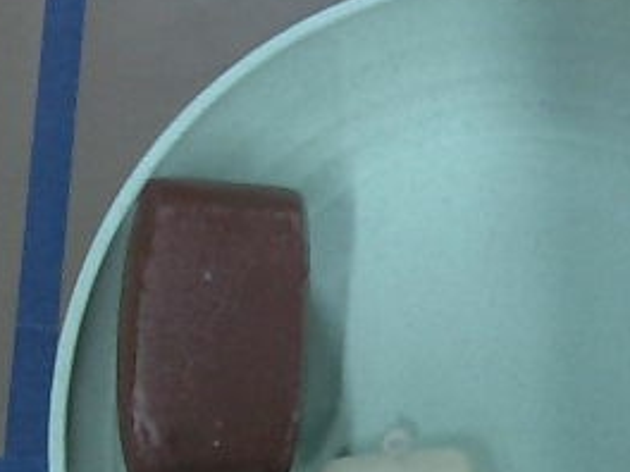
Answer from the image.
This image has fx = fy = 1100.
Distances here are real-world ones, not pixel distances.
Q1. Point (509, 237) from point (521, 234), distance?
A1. That's roughly 0.3 cm.

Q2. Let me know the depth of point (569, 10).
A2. Approximately 24.4 cm.

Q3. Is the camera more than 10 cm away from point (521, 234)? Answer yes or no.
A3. yes

